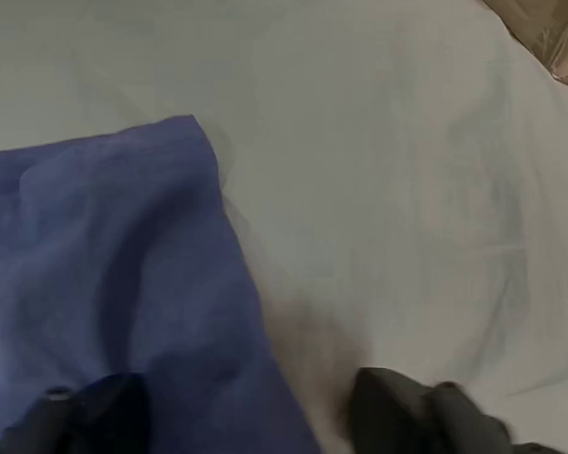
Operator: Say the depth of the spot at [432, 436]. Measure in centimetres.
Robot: The depth of the spot at [432, 436] is 6.8 centimeters.
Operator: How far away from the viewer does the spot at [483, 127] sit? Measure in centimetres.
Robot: The spot at [483, 127] is at a depth of 18.1 centimeters.
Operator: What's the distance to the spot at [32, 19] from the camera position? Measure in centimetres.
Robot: The spot at [32, 19] appears at a camera distance of 19.8 centimeters.
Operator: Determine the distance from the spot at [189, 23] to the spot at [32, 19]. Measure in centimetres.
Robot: The direct distance between the spot at [189, 23] and the spot at [32, 19] works out to 14.0 centimeters.
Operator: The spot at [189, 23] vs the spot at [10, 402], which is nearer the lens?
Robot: Looking at the spot at [189, 23] and the spot at [10, 402], the camera sits closer to the spot at [10, 402].
